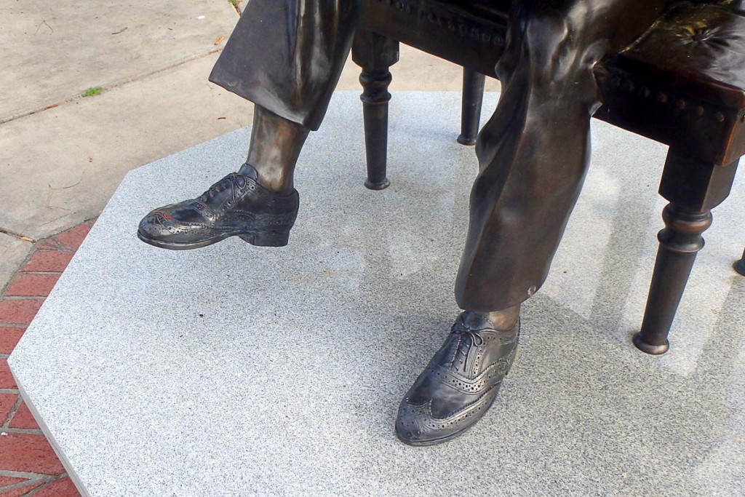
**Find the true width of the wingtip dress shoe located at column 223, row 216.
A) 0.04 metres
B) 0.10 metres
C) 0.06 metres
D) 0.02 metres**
B

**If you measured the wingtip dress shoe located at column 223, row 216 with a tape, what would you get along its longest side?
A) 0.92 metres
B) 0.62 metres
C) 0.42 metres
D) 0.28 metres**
D

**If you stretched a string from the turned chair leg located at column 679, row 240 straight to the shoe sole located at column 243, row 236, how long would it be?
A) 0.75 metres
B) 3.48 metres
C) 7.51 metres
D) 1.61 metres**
A

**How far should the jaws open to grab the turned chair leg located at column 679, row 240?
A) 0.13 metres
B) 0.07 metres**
B

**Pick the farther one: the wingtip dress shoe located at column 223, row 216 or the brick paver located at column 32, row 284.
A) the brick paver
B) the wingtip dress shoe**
A

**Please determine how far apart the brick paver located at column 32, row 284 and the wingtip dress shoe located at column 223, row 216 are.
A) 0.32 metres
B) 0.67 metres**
B

